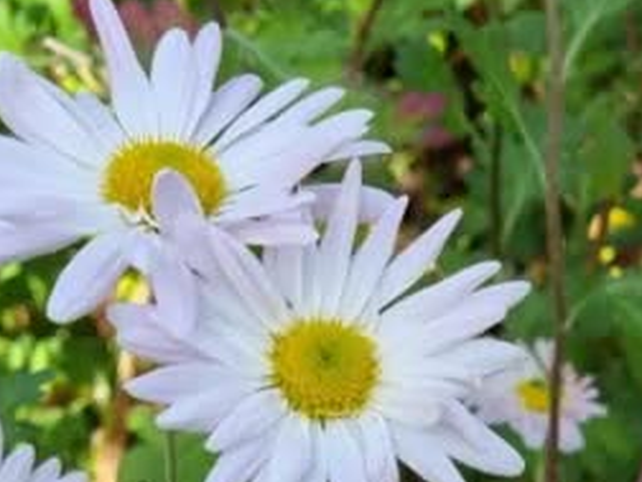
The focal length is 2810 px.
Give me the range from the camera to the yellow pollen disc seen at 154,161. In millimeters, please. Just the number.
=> 394
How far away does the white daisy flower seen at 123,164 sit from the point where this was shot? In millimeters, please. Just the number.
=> 392
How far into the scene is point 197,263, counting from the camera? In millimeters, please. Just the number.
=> 371
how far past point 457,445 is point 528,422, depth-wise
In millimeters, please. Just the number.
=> 193
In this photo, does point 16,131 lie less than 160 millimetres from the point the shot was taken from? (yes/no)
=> No
